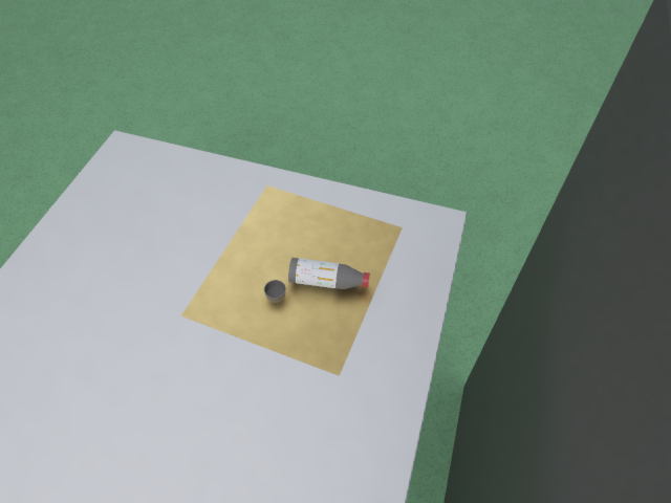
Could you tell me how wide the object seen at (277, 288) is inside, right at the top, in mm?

approximately 41 millimeters

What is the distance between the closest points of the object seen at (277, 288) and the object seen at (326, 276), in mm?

approximately 11 millimeters

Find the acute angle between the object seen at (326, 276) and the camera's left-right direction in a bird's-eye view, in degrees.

approximately 8 deg

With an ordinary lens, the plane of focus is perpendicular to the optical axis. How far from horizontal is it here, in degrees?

approximately 37 deg

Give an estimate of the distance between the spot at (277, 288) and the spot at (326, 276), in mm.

approximately 109 millimeters

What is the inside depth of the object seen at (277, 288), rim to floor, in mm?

approximately 18 millimeters

